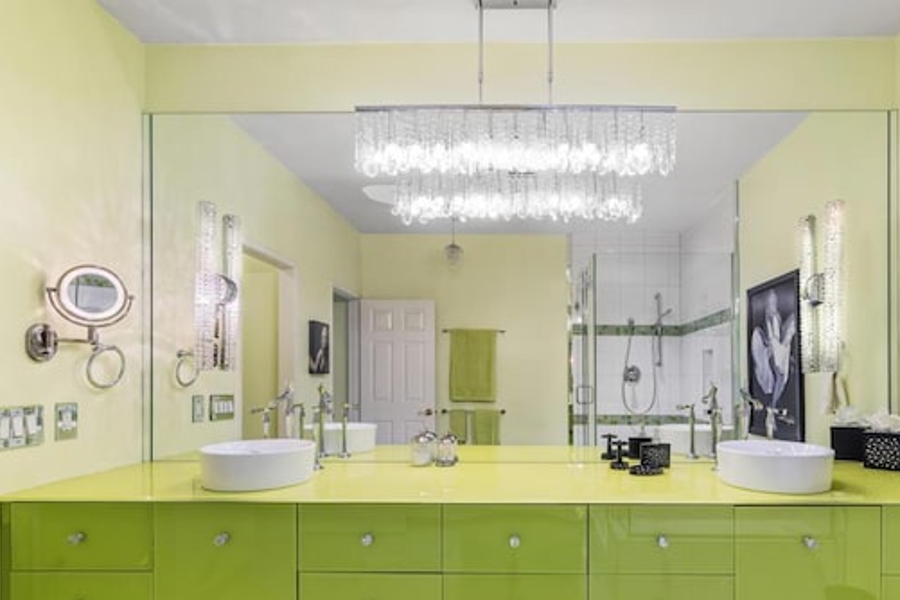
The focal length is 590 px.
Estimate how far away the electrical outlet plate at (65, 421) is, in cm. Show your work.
Edges: (66, 402), (66, 440)
Real size ≈ 13.1 cm
Size in pixels = 440 - 402 = 38 px
Depth = focal length · real size / size in pixels = 590 · 13.1 / 38 = 203.4 cm
